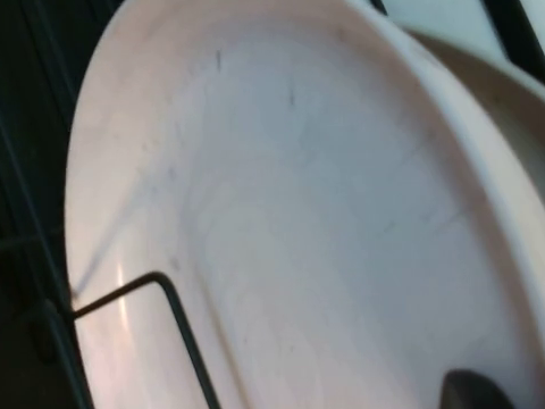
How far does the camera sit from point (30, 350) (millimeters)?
Approximately 270 mm
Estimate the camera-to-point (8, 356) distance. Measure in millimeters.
Approximately 265 mm
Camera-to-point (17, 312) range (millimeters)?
Approximately 272 mm
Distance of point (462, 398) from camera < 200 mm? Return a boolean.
True
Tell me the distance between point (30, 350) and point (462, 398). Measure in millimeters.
Approximately 211 mm
